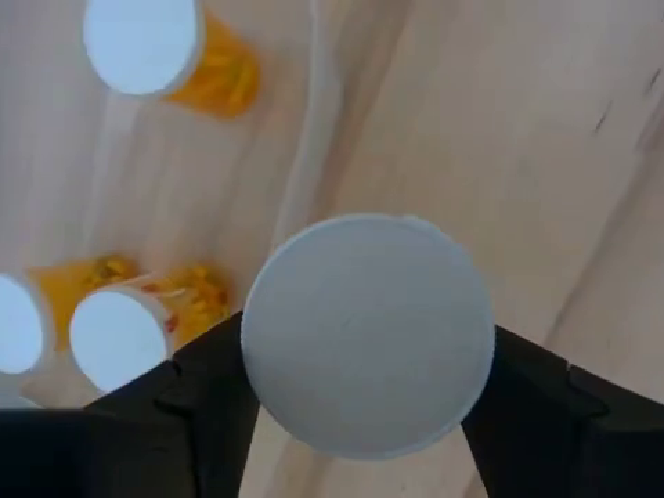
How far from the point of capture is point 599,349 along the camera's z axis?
20.1 cm

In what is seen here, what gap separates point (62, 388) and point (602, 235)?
0.307 m

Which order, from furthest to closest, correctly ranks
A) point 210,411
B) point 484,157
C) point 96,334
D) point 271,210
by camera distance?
1. point 271,210
2. point 484,157
3. point 96,334
4. point 210,411

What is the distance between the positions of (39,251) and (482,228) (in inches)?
9.72

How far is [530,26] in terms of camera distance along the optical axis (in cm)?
18.7

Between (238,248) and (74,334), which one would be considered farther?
(238,248)

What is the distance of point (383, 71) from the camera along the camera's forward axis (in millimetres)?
202

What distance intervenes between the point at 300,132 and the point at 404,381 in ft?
0.517

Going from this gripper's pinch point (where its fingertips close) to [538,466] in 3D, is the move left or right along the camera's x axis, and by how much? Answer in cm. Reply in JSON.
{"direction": "right", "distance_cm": 2.4}

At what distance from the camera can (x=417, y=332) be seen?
8.0 cm

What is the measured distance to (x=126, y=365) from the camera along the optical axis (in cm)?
17.1

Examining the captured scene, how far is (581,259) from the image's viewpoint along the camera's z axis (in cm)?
19.7

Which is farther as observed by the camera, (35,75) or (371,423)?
(35,75)

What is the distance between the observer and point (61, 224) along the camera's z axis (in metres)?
0.252

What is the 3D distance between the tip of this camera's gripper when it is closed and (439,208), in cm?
11.2

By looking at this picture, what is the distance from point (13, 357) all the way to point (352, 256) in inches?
7.04

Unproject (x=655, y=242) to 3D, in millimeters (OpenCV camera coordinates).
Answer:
(136, -3, 190)

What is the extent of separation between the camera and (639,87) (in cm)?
18.2

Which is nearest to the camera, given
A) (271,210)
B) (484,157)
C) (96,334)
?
(96,334)

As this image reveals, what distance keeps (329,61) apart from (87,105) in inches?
5.27

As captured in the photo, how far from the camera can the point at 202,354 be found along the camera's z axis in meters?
0.076

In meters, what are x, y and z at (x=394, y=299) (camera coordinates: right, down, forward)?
(0.011, 0.009, 0.081)

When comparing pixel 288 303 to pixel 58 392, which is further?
pixel 58 392

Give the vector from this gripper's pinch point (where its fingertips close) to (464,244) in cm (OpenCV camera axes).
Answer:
(5.3, -2.2, 9.7)

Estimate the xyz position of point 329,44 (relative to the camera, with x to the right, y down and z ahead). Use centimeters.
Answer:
(-0.1, -9.3, 20.5)

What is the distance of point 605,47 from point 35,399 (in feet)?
1.182

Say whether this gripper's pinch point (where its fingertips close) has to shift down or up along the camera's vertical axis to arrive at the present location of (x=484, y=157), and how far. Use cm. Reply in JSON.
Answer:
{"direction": "up", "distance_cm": 6.1}
